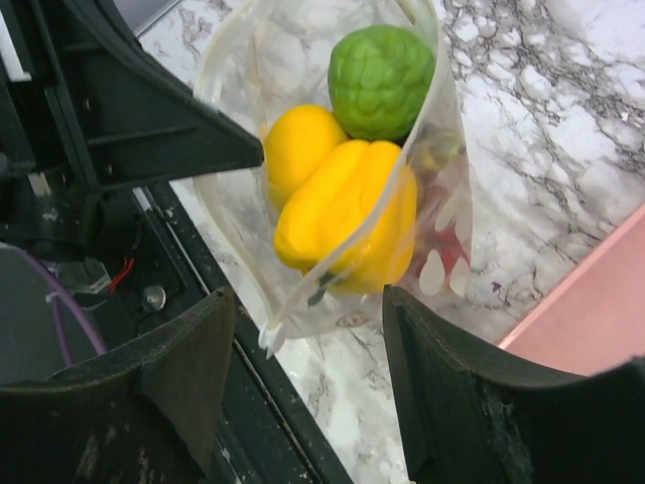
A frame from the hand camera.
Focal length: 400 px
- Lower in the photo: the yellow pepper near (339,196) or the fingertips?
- In the photo, the fingertips appear lower than the yellow pepper near (339,196).
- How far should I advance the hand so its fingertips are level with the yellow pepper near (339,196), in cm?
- It's 7.5 cm.
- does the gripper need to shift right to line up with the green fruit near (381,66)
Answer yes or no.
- Yes.
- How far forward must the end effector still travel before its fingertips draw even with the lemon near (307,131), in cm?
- About 14.0 cm, forward only.
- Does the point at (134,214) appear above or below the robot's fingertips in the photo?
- The point at (134,214) appears above the robot's fingertips in the photo.
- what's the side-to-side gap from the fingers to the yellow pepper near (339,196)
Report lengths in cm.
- 1.3 cm to the right, roughly.
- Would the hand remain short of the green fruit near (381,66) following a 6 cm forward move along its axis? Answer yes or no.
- Yes.
